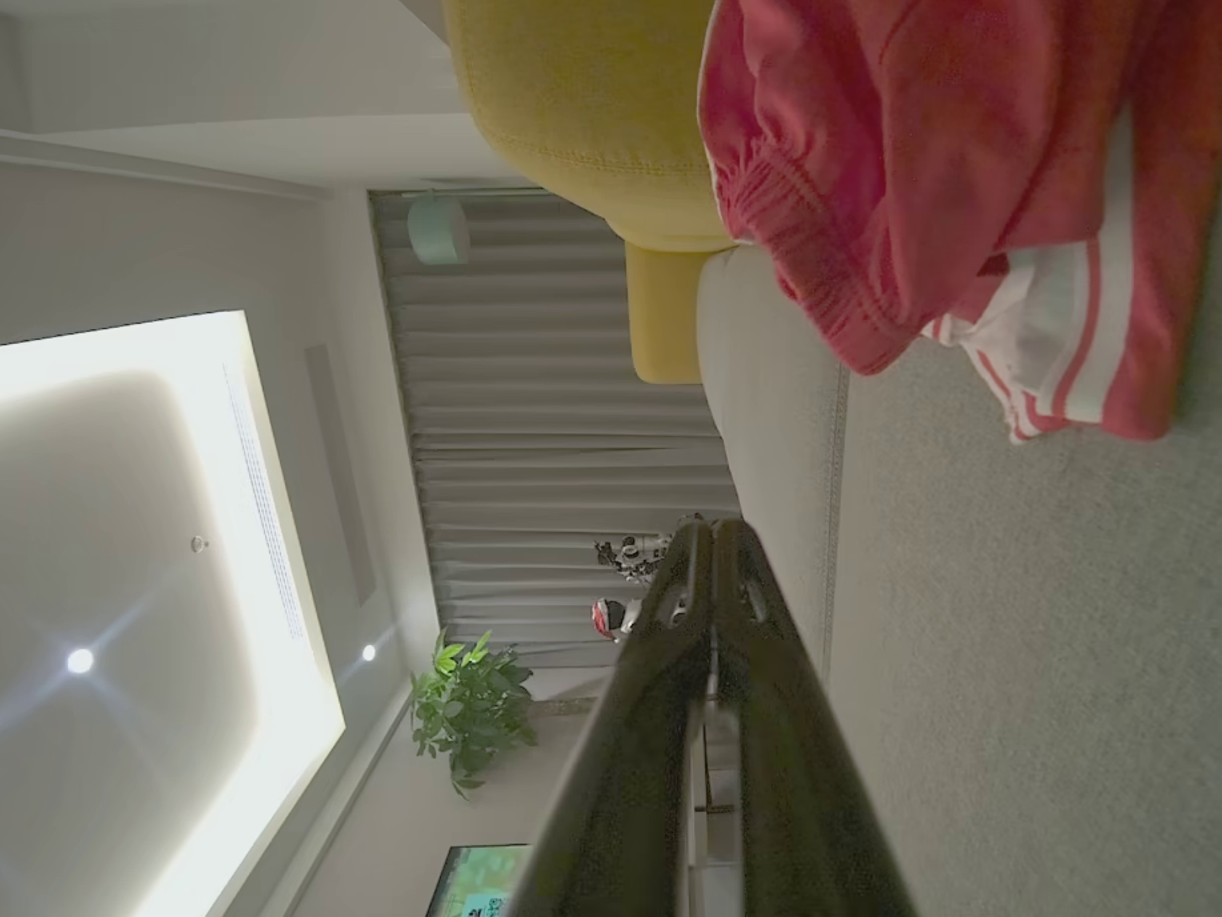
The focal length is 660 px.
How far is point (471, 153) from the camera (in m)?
2.370
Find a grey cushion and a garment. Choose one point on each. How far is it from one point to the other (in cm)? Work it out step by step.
Grey cushion: at (1196, 641), depth ≈ 14.7 cm
Garment: at (924, 81), depth ≈ 13.3 cm
Offset across the image ≈ 13.6 cm
Depth offset = 14.7 − 13.3 = 1.4 cm
Straight-line distance = √(offset across the image² + depth offset²) = √(13.6² + 1.4²) = 13.7 cm
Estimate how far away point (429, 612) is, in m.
4.272
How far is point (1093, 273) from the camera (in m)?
0.153
